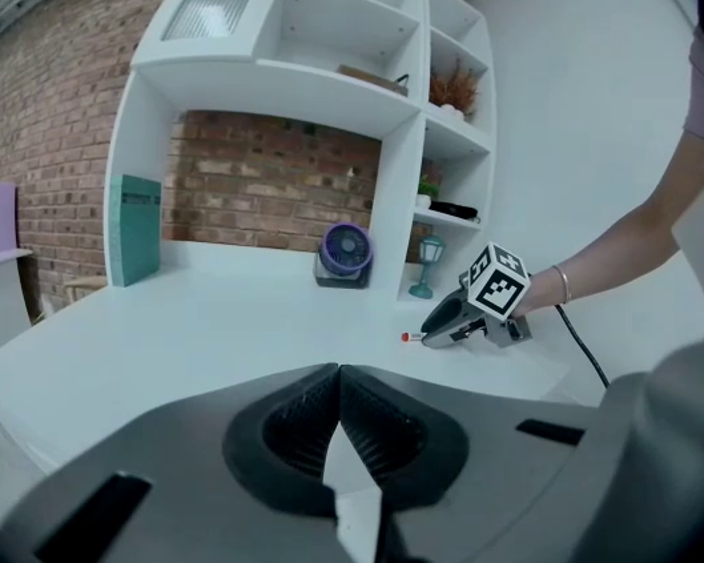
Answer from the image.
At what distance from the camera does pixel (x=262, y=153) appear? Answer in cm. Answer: 55.7 cm.
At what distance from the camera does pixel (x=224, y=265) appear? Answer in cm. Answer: 55.6 cm.
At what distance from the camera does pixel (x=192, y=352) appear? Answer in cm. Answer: 21.7 cm.
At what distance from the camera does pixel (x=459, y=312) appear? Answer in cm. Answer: 34.2 cm.
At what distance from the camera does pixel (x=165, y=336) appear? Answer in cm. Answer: 22.5 cm.
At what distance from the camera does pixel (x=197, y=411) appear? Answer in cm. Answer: 4.8 cm.
